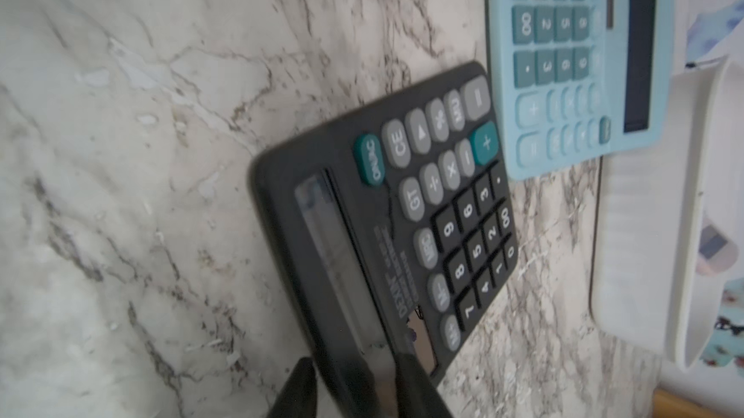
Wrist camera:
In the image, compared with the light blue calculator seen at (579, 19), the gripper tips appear lower.
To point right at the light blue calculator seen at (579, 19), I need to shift 13.4 cm right and 10.8 cm up.
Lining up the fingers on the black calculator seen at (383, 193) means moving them 1.1 cm right and 4.7 cm up.
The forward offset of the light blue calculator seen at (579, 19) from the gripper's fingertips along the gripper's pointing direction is 13.7 cm.
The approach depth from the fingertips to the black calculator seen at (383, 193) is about 3.3 cm.
